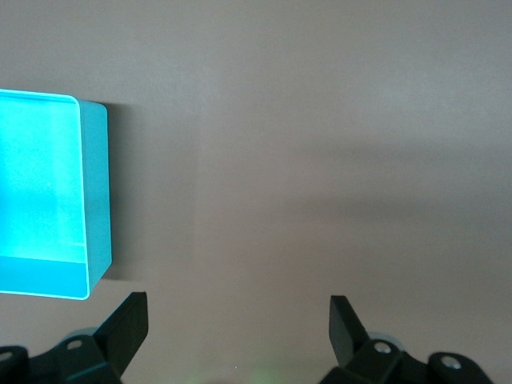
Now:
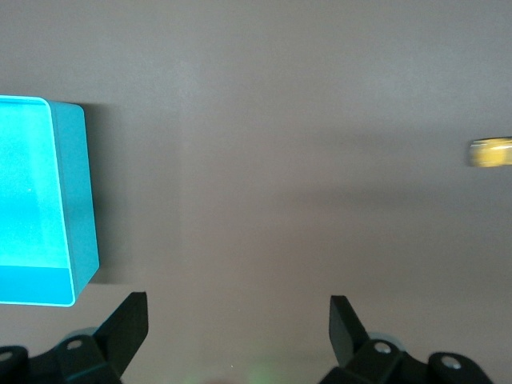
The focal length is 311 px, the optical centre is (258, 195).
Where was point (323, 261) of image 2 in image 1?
[331, 266]
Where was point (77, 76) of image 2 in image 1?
[102, 77]
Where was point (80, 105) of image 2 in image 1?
[104, 104]
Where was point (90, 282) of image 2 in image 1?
[103, 278]
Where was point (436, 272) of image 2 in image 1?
[441, 281]
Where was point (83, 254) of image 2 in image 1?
[99, 250]
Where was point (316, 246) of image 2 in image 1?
[325, 251]
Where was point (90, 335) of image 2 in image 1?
on the gripper
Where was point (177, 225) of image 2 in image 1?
[190, 225]
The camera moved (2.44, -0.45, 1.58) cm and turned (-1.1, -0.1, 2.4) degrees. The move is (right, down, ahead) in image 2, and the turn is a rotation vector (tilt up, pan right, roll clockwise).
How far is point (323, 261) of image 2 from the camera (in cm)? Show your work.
In image 1: (331, 266)
Lens distortion: small
Without the rotation = (331, 266) rotated by (1.1, 0.1, -2.4) degrees = (334, 257)
Disparity in x = 334 − 323 = 11 px
Pixels from centre = 334 − 258 = 76 px
Depth = (focal length × move right − pixels from centre × move ahead) / disparity = (311 × 2.44 − 76 × 1.58) / 11 = (758.84 − 120.08) / 11 = 638.76 / 11 = 58.1 cm
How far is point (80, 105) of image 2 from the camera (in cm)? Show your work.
In image 1: (104, 104)
Lens distortion: small
Without the rotation = (104, 104) rotated by (1.1, 0.1, -2.4) degrees = (100, 104)
Disparity in x = 100 − 80 = 20 px
Pixels from centre = 100 − 258 = -158 px
Depth = (focal length × move right − pixels from centre × move ahead) / disparity = (311 × 2.44 − (-158) × 1.58) / 20 = (758.84 − (-249.64)) / 20 = 1008.48 / 20 = 50.4 cm
